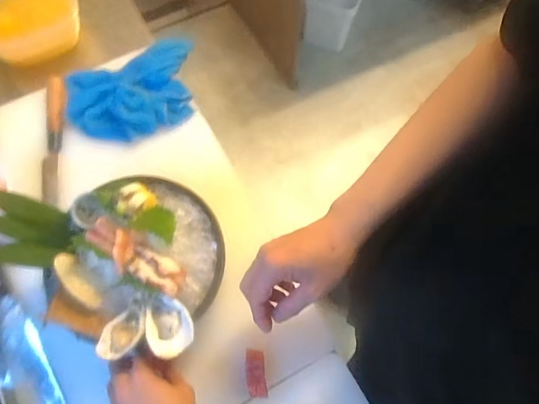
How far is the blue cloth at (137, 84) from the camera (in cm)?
70.3
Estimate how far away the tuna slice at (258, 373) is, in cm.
53.1
